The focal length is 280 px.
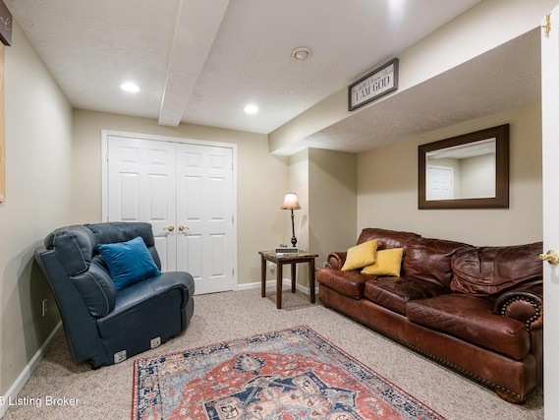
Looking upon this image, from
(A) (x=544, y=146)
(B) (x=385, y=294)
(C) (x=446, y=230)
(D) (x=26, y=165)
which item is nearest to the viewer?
(A) (x=544, y=146)

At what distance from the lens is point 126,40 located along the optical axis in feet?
6.79

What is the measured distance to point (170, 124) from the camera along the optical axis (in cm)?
377

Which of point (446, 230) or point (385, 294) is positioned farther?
point (446, 230)

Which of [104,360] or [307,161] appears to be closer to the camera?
[104,360]

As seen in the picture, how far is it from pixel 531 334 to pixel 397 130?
7.24 feet

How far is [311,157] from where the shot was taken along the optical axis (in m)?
4.01

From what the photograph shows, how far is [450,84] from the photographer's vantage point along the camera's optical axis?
6.58 feet

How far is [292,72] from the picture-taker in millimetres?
2471

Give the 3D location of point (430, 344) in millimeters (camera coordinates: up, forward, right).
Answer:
(-1026, 2119, 1154)

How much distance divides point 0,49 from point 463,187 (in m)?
3.84

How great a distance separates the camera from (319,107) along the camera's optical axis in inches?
124

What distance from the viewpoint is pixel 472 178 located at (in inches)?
112

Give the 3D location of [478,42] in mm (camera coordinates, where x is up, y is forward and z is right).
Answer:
(987, 1638, 1178)

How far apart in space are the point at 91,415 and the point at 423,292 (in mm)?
2558

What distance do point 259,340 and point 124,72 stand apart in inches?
106

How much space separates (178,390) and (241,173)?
2.98 metres

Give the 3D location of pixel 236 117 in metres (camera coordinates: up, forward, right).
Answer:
(1.21, 3.67, -0.57)

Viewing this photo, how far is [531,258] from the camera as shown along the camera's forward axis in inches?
83.2

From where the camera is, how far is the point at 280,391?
179 centimetres

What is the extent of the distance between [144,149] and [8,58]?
1.98 m

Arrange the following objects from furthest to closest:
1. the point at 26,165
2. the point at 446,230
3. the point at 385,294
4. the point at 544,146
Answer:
1. the point at 446,230
2. the point at 385,294
3. the point at 26,165
4. the point at 544,146

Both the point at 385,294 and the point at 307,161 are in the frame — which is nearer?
the point at 385,294
